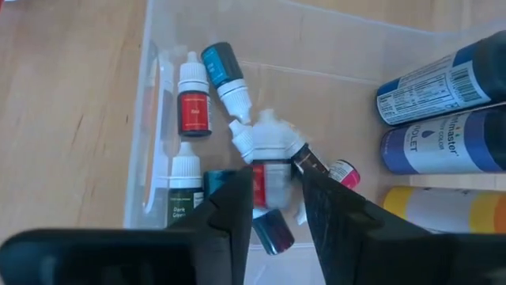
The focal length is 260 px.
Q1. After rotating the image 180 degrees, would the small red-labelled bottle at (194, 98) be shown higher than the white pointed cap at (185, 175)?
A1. No

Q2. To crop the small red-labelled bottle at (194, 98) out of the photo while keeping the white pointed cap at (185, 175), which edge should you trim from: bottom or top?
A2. Top

